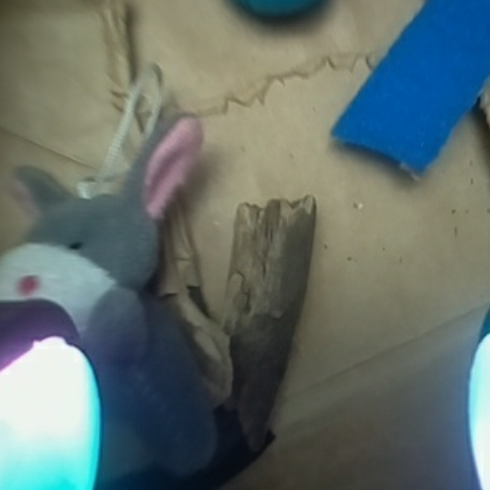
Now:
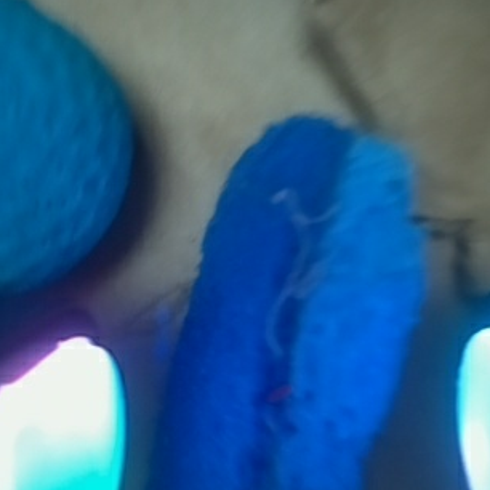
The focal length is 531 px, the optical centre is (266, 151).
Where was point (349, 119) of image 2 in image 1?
out of view
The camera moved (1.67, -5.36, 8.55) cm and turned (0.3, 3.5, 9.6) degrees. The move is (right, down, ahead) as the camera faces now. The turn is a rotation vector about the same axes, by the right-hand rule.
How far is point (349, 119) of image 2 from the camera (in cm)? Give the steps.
In image 1: out of view, so can't triangulate
Estimated depth ~ 9.4 cm
